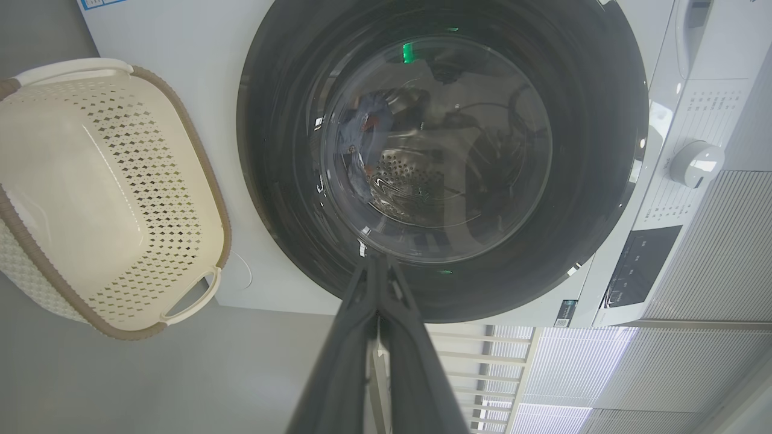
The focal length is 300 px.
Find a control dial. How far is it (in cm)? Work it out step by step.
Pixel: (696, 164)
Endpoints: (686, 186), (706, 142)
Size in the image = sqrt((706 - 686)**2 + (186 - 142)**2) = 48 px
True size ~ 5.0 cm
Distance = focal length * true size / size in the image = 300 * 5.0 / 48 = 31.2 cm
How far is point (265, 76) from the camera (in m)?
0.335
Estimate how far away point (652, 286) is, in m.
0.416
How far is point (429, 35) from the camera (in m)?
0.335
